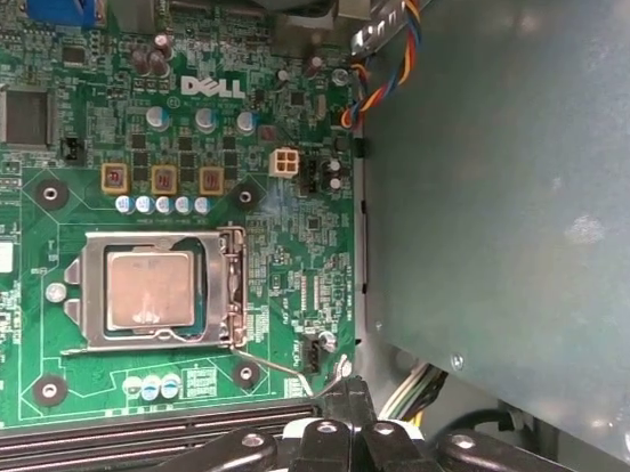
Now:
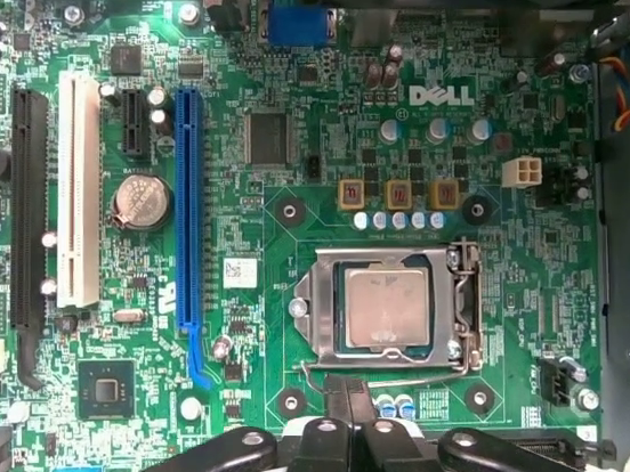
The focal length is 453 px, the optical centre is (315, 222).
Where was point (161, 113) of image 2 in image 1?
out of view
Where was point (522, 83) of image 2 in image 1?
[284, 81]
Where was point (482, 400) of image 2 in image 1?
[248, 375]
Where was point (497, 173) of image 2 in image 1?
[265, 163]
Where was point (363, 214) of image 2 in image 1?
[125, 198]
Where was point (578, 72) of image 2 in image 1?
[339, 75]
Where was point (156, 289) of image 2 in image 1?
out of view
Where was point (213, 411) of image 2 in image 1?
out of view
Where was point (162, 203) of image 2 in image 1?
out of view
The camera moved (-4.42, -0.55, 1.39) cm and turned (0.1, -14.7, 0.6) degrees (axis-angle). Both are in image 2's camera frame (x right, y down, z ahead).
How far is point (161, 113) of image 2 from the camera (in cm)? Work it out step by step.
In image 1: out of view, so can't triangulate
Estimated depth ≈ 16.4 cm
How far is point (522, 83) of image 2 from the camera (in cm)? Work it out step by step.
In image 1: (284, 81)
Lens distortion: small
With the camera's turn undone = (284, 81) rotated by (-0.1, 14.7, -0.6) degrees = (400, 79)
Parallax in x = 400 − 522 = -122 px
Pixels from centre = 400 − 315 = 85 px
Depth = (focal length × move right − pixels from centre × move ahead) / parallax = (453 × (-4.42) − 85 × 1.39) / (-122) = (-2002.26 − 118.15) / (-122) = -2120.41 / (-122) = 17.4 cm
